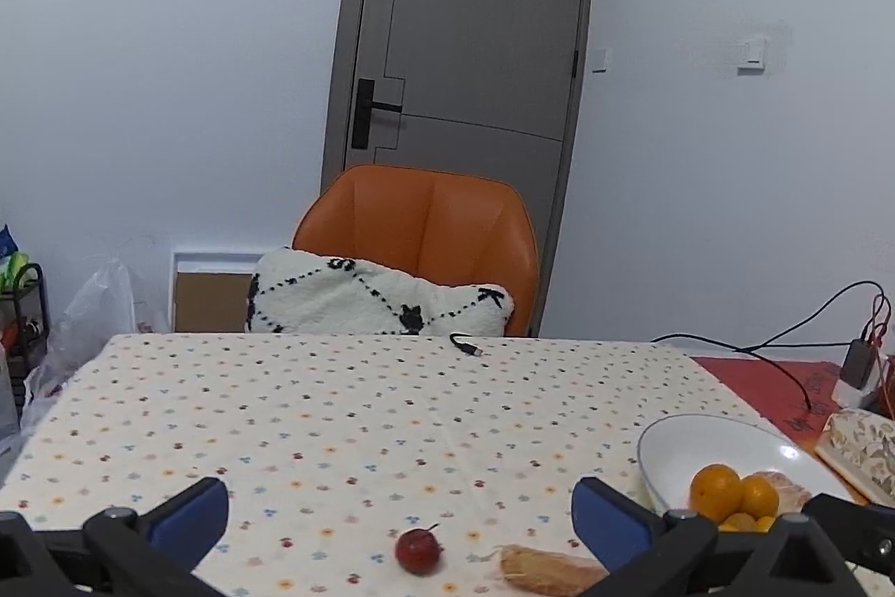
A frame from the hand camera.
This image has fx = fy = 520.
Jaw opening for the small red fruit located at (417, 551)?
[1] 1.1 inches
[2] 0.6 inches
1
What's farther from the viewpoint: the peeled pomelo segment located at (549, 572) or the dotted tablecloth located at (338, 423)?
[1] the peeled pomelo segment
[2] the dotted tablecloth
2
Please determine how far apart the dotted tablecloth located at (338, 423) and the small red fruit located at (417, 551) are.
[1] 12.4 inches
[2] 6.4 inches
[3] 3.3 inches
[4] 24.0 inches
2
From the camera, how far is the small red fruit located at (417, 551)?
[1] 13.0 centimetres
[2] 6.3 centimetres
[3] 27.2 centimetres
3
